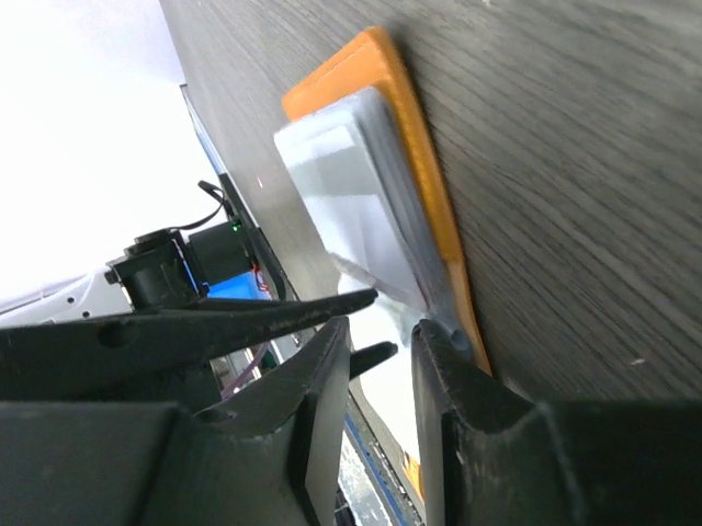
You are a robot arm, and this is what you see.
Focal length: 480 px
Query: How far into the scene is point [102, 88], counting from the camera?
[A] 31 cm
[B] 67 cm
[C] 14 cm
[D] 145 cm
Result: B
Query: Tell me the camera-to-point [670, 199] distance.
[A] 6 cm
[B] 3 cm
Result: A
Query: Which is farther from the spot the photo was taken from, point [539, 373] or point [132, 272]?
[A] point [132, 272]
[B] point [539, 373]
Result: A
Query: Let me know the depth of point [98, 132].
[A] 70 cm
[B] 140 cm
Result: A
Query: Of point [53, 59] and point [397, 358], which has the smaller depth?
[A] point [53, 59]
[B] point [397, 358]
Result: B
